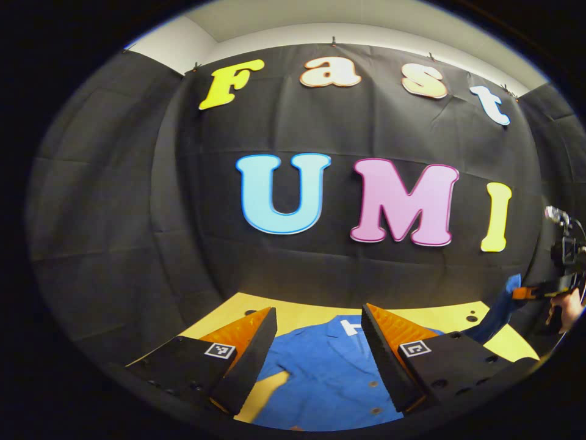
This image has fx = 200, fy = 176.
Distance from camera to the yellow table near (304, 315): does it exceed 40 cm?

Yes

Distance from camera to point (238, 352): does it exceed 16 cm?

No

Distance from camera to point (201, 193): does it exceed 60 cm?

Yes

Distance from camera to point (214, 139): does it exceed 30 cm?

Yes

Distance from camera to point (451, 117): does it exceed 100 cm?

No

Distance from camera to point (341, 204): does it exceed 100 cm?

No

